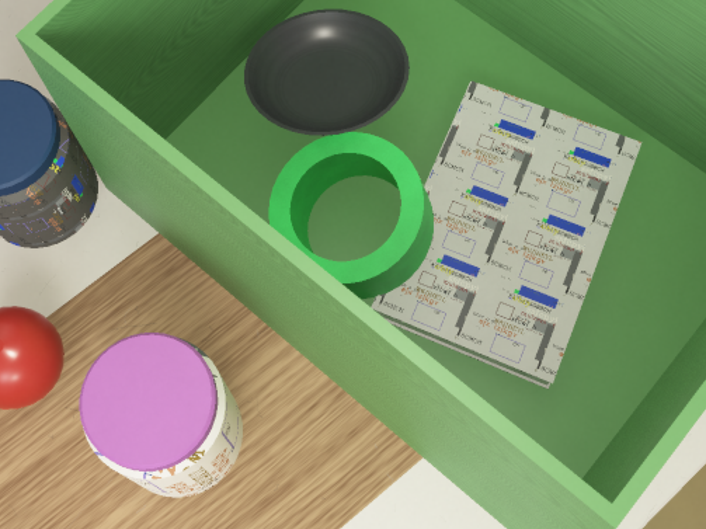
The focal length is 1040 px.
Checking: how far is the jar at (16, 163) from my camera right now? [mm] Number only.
657
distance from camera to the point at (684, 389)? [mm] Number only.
548
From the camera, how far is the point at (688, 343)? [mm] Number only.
714
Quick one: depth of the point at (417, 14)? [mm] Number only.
812
